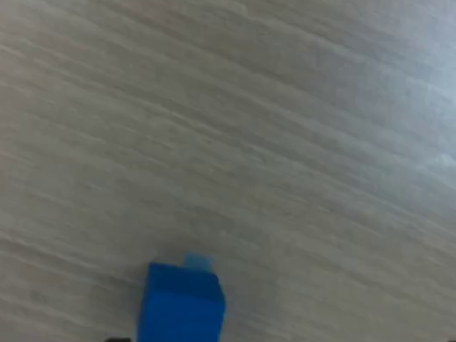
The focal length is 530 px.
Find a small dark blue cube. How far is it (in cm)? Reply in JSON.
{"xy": [184, 308], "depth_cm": 17.0}
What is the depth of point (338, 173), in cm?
19.3
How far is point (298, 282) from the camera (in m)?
0.199
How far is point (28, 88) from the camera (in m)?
0.182
